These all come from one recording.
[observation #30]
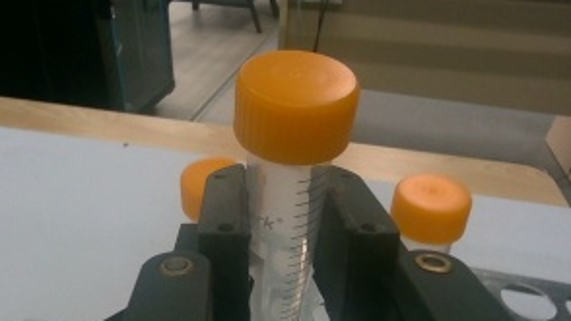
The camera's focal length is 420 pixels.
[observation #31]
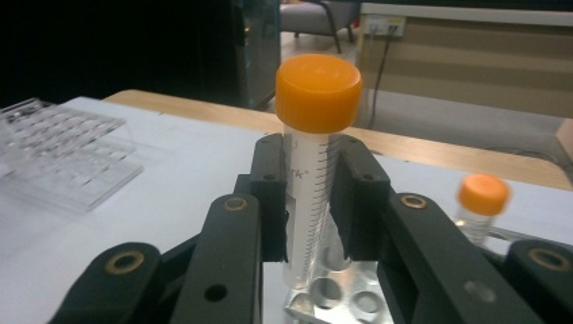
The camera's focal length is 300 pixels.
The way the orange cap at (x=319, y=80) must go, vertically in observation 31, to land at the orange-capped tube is down.
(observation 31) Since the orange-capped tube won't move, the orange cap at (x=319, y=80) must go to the right in the image to meet it.
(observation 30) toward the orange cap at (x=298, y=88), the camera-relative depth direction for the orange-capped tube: closer
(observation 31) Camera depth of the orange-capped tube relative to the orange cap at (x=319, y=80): farther.
